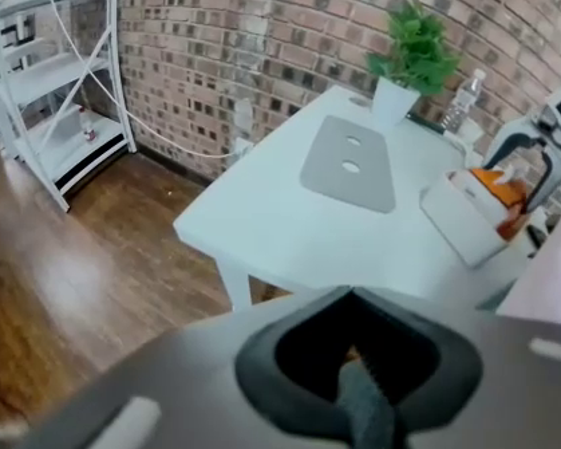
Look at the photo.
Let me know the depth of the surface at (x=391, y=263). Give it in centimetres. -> It's 17.2 centimetres away.
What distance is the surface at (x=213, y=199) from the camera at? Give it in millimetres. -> 195 millimetres, roughly.
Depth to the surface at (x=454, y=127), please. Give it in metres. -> I'd estimate 0.375 metres.
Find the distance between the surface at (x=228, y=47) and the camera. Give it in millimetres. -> 543 millimetres, roughly.
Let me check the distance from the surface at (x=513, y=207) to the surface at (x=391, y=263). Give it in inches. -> ~6.5 inches
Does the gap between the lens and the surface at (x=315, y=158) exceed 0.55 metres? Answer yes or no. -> no
